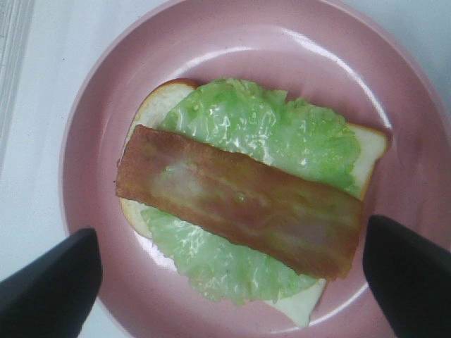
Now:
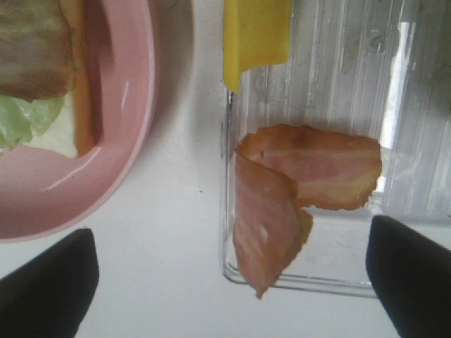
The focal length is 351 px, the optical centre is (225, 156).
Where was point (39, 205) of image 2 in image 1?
out of view
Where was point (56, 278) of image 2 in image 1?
on the gripper
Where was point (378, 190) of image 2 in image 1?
out of view
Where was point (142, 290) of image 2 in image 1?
out of view
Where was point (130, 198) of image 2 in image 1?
out of view
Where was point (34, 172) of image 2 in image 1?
[230, 308]
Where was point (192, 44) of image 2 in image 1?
hidden
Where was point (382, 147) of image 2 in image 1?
out of view
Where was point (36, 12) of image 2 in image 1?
[339, 206]
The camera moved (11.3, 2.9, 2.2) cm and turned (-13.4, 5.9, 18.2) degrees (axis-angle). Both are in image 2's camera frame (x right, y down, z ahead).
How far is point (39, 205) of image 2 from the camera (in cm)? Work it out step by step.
In image 1: out of view, so can't triangulate
Estimated depth: about 20.5 cm
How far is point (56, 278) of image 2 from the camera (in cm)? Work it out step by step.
In image 1: it moves with the camera, so can't triangulate
Estimated depth: about 9.5 cm
